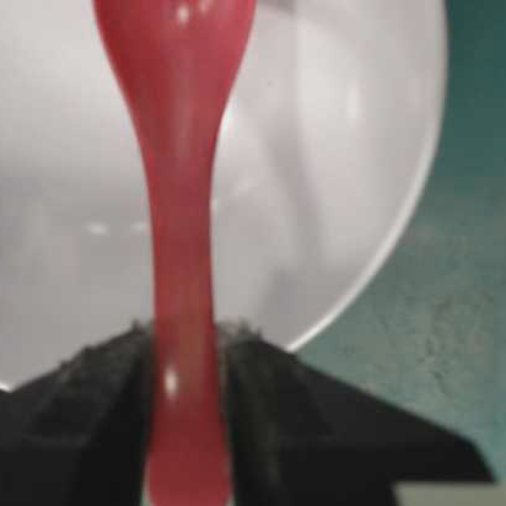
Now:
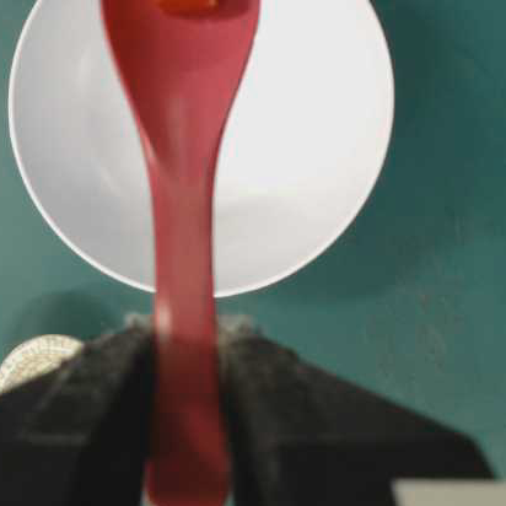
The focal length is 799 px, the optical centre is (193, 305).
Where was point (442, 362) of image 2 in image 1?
[438, 375]
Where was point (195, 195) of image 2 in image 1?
moved
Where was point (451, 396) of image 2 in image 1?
[442, 412]
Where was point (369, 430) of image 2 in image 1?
on the gripper
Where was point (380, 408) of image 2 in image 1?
on the gripper
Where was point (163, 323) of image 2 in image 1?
moved
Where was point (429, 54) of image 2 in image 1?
out of view
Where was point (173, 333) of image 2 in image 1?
moved
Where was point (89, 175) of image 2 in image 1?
out of view
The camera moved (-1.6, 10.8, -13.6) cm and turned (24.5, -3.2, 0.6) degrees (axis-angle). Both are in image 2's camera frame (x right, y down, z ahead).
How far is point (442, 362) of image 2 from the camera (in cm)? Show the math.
Same point in image 1: (438, 375)
Lens distortion: small
With the camera's turn undone = (438, 375) rotated by (-24.5, 3.2, -0.6) degrees = (531, 760)
Disparity in y = 760 - 362 = 398 px
Pixels from centre = 760 - 305 = 455 px
Depth = (focal length * move down - pixels from centre * move ahead) / disparity = (799 * 10.8 - 455 * (-13.6)) / 398 = (8629.2 - (-6188)) / 398 = 14817.2 / 398 = 37.2 cm
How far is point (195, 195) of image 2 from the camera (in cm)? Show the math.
Same point in image 1: it moved, so can't triangulate
Depth ≈ 16.0 cm
